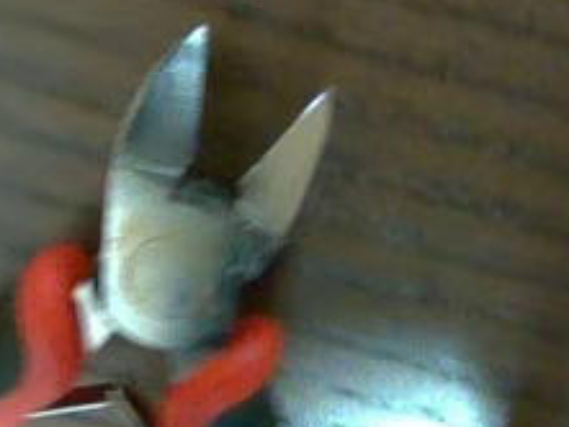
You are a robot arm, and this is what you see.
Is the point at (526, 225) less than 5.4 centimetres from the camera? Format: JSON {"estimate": false}
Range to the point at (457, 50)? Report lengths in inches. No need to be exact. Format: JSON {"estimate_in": 3}
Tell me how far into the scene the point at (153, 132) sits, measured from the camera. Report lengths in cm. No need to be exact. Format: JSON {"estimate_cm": 8}
